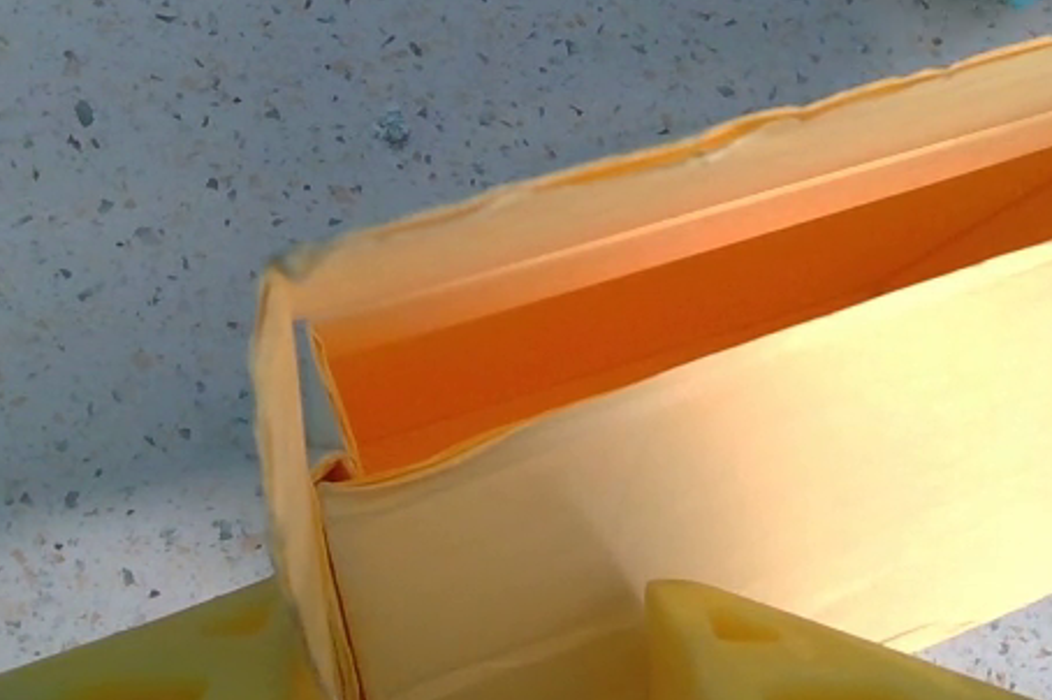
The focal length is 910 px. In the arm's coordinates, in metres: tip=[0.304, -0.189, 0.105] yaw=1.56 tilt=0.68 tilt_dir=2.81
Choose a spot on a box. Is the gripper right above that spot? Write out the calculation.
Box: pixel (779, 436)
Where the gripper would land: (489, 626)
Error right in the picture ≈ 0.032 m
Error up in the picture ≈ 0.019 m
Picture right, in the arm's axes = (cos(yaw), sin(yaw)) = (cos(1.56), sin(1.56)) = (0.011, 1.000)
Picture up, in the arm's axes = (-sin(yaw), cos(yaw)) = (-1.000, 0.011)
Move = error right × picture right + error up × picture up = 0.032 × (0.011, 1.000) + 0.019 × (-1.000, 0.011) = (-0.019, 0.032) m
Target = tip + move = (0.304, -0.189) + (-0.019, 0.032) = (0.285, -0.157) m
Length of the move = √((-0.019)² + 0.032²) = 0.037 m
Lined up (within 0.02 m)? 0.037 ≥ 0.02, so no
